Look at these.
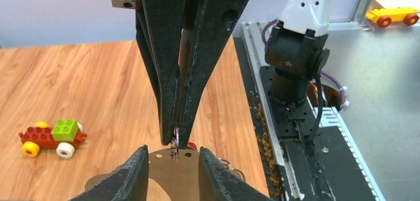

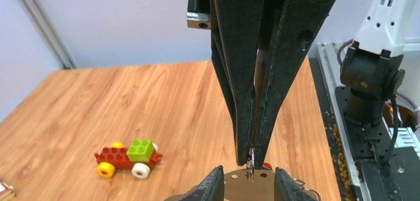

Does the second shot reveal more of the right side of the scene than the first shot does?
no
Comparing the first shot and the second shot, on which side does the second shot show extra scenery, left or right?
left
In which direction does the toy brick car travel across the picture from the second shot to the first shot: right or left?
left
